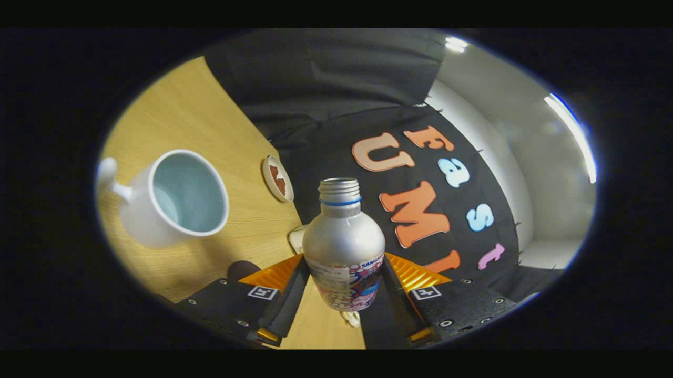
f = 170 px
i need the depth for the bottle
Tell me briefly. -> It's roughly 106 mm from the lens.
Has pixel x=297, y=248 got more than 800 mm of space between it and the camera? Write 1 for yes and 0 for no. -> 0
What's the length of the vector from pixel x=293, y=298 to pixel x=330, y=234? Tell me briefly. -> Roughly 56 mm.
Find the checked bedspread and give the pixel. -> I can't find the checked bedspread in this picture.
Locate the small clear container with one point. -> I can't tell, because I don't see any small clear container.
